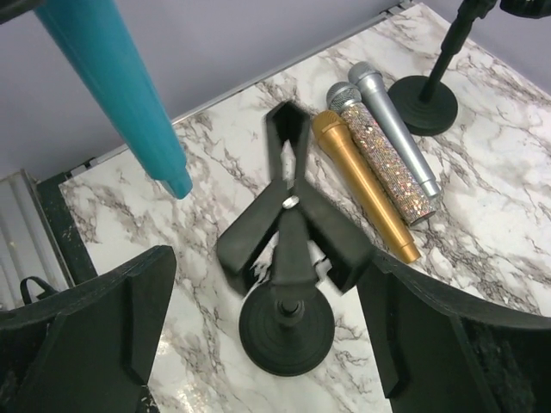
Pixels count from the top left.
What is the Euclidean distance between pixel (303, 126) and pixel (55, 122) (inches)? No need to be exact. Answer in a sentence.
The actual distance between pixel (303, 126) and pixel (55, 122) is close to 18 inches.
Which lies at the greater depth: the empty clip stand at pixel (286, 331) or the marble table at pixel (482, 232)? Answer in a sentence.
Comparing the empty clip stand at pixel (286, 331) with the marble table at pixel (482, 232), the object at greater depth is the marble table.
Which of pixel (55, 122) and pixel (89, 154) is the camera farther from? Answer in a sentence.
Looking at pixel (55, 122) and pixel (89, 154), the one further back is pixel (89, 154).
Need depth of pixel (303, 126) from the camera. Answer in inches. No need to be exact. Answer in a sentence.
The camera is separated from pixel (303, 126) by 5 inches.
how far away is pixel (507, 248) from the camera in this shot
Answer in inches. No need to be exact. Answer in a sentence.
In camera coordinates, pixel (507, 248) has a depth of 17 inches.
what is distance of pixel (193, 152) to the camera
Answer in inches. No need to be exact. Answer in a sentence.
The picture puts pixel (193, 152) at a depth of 19 inches.
